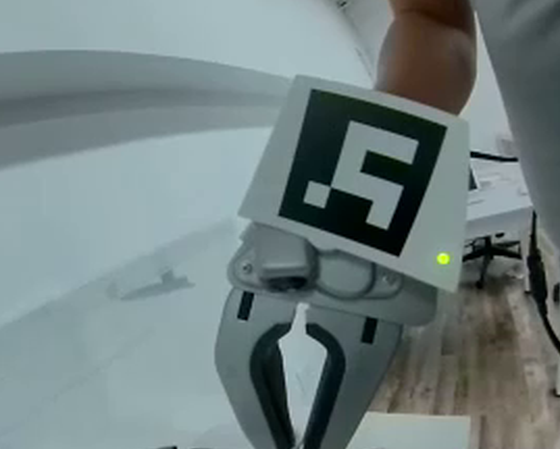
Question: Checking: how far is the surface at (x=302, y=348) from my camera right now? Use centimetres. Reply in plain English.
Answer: The surface at (x=302, y=348) has a depth from the camera of 112.2 centimetres.

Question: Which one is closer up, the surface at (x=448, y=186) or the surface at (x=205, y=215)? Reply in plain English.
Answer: Out of the surface at (x=448, y=186) and the surface at (x=205, y=215), closest to the camera is the surface at (x=448, y=186).

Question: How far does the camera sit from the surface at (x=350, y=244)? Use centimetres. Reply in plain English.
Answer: In this image, the depth of the surface at (x=350, y=244) is roughly 13.4 centimetres.

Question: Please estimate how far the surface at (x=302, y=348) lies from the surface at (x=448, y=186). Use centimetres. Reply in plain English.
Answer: The actual distance between the surface at (x=302, y=348) and the surface at (x=448, y=186) is close to 110.3 centimetres.

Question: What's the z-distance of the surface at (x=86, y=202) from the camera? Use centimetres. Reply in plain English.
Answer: Relative to the camera, the surface at (x=86, y=202) sits at a depth of 58.0 centimetres.

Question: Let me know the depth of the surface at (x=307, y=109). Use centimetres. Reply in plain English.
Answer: Relative to the camera, the surface at (x=307, y=109) sits at a depth of 12.9 centimetres.

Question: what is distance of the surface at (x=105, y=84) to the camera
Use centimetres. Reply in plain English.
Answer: From the lens, the surface at (x=105, y=84) is about 68.7 centimetres away.

